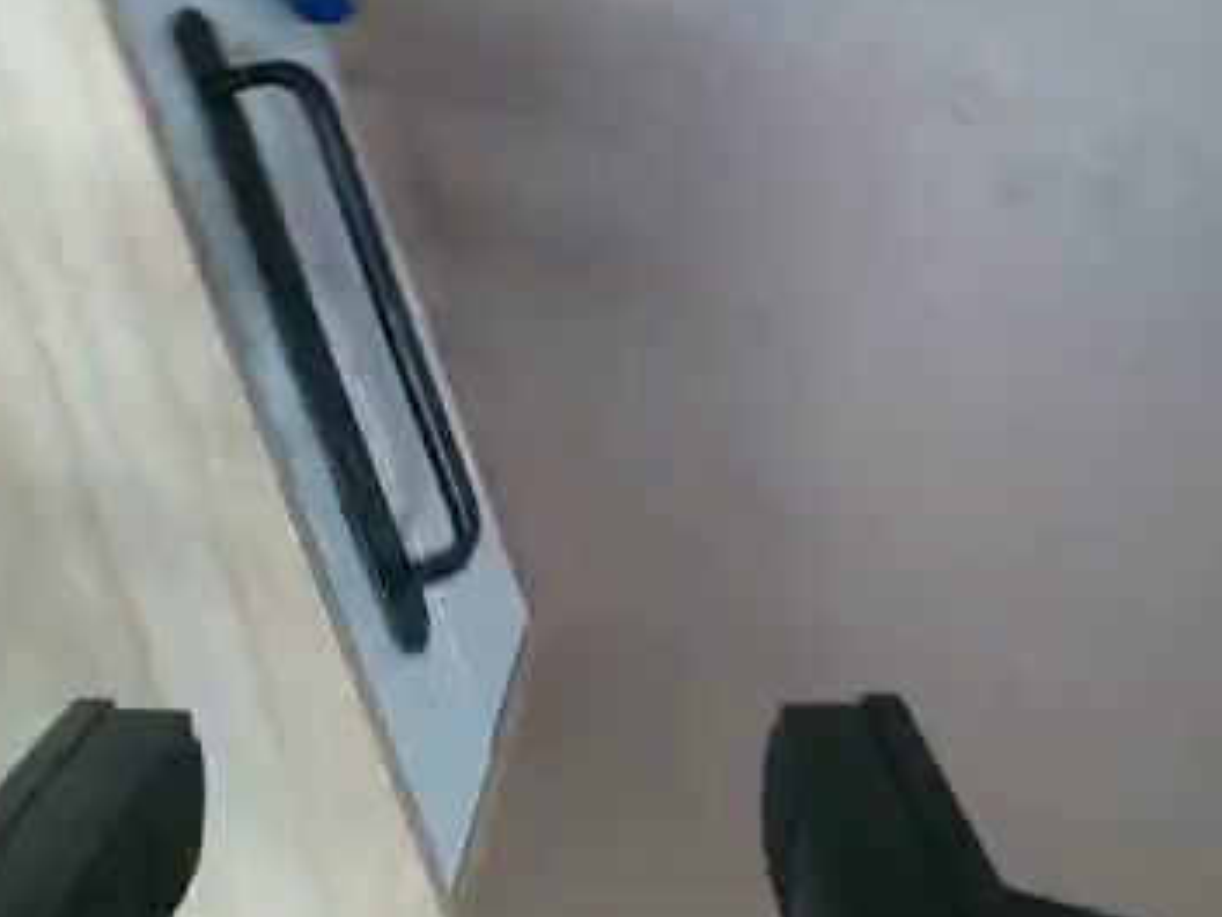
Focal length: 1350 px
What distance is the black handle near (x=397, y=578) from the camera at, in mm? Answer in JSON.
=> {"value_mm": 419}
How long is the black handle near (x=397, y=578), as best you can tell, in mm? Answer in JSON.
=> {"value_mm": 174}
